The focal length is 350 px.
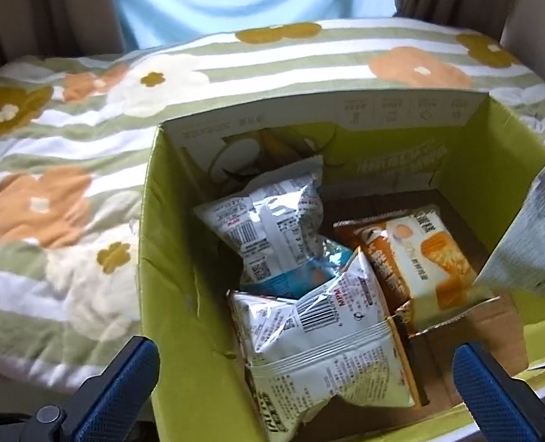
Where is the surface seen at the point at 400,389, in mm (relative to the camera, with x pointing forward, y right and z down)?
(192, 79, 106)

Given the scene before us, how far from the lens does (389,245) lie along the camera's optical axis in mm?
256

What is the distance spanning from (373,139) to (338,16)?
1.258m

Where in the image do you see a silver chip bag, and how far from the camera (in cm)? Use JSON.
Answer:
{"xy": [325, 343], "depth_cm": 18.8}

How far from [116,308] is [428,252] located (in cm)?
43.9

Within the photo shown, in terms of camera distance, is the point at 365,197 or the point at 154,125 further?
the point at 154,125

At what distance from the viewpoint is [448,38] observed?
3.203 feet

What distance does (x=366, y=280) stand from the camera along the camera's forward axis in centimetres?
20.7

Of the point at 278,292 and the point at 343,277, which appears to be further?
the point at 278,292

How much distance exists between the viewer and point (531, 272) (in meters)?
0.154

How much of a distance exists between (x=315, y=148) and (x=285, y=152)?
26 millimetres

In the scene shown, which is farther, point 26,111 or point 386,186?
point 26,111

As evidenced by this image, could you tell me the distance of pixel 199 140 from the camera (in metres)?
0.273

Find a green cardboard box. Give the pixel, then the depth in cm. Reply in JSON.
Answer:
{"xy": [177, 247], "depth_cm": 23.4}

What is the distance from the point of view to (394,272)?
0.797ft

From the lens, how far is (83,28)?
101.5 centimetres

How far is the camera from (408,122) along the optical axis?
0.951ft

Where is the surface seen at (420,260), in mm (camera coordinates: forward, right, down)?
(242, 110, 29)

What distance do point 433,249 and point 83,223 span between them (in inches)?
22.68
